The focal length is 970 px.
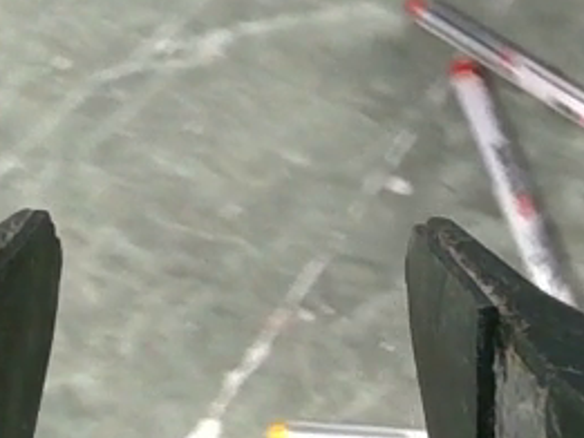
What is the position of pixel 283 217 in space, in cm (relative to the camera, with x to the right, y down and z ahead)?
(-0.4, -0.1, 39.1)

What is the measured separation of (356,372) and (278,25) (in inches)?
6.15

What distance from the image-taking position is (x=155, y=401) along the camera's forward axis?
0.40 meters

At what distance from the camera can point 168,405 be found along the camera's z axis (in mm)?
393

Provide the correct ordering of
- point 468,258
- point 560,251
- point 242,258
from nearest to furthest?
1. point 468,258
2. point 560,251
3. point 242,258

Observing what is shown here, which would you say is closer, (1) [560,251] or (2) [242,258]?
(1) [560,251]

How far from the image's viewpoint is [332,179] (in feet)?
1.26

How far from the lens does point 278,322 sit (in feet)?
1.24

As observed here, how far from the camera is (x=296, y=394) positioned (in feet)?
1.20

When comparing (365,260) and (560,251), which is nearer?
(560,251)

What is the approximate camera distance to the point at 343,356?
14.22 inches

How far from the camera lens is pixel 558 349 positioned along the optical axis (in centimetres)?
9.1

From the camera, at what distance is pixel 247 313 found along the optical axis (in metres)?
0.39

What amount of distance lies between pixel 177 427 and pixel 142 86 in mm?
160

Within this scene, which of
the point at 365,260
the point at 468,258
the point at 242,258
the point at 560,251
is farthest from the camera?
the point at 242,258

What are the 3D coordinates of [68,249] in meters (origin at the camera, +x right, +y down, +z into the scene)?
(-0.102, 0.013, 0.444)

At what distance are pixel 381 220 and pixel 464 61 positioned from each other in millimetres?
68

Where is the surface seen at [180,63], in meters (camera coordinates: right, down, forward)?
(-0.052, -0.072, 0.444)

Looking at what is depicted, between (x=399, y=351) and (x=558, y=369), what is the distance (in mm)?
267

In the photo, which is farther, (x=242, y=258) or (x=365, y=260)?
(x=242, y=258)

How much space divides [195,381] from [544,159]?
159 millimetres

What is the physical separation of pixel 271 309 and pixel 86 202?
0.383ft

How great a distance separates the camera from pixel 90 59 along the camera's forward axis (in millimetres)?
476
